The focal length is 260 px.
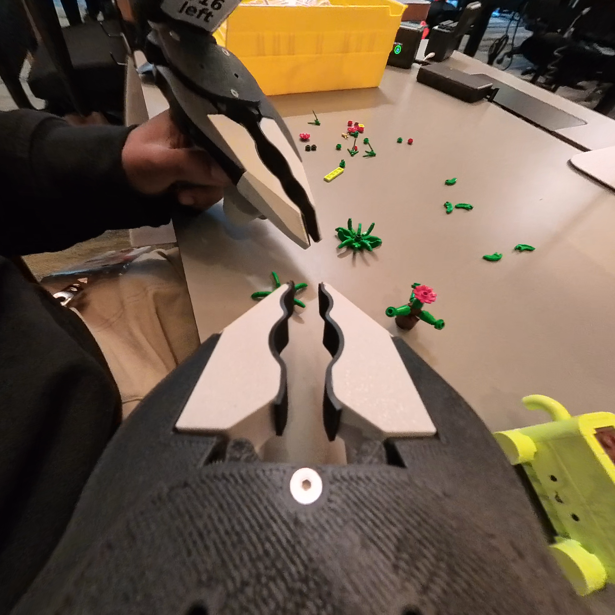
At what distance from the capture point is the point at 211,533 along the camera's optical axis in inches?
1.72

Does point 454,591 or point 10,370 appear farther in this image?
point 10,370

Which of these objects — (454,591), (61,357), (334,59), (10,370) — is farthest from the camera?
(334,59)

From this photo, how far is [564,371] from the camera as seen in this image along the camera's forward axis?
18.8cm

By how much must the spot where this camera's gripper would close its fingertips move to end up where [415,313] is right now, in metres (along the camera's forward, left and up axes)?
(0.033, -0.078, -0.019)

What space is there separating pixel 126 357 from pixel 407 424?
0.748 feet

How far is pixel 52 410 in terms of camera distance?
0.13 meters

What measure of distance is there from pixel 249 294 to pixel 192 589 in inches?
7.17

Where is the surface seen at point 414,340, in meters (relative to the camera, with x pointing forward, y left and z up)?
(0.196, -0.081, -0.025)

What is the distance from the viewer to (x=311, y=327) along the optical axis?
0.20 m

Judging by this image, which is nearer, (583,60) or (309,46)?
(309,46)

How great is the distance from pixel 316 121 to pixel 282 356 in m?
0.37

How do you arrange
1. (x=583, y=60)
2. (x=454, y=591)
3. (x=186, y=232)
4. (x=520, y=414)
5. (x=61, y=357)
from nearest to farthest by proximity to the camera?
(x=454, y=591), (x=61, y=357), (x=520, y=414), (x=186, y=232), (x=583, y=60)

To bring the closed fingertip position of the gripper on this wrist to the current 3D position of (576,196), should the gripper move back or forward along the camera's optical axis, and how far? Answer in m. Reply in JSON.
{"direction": "forward", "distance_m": 0.167}

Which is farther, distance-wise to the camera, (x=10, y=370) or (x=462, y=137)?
(x=462, y=137)

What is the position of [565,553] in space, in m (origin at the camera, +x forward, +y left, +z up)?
(0.114, -0.115, -0.109)

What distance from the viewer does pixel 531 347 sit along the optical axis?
0.20 metres

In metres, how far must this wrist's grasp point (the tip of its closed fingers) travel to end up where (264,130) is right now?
0.13

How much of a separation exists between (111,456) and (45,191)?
25.7 cm

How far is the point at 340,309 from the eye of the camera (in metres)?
0.11

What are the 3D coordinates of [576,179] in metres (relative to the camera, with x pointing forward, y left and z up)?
(0.342, -0.356, 0.170)

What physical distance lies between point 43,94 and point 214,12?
103.5cm

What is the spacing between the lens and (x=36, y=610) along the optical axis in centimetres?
3.9

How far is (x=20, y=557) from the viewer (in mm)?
106

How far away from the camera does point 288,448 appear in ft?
0.50

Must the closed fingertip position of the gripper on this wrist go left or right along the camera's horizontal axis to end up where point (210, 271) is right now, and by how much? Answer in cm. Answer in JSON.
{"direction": "left", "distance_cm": 8.3}

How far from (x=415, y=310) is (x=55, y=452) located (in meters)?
0.22
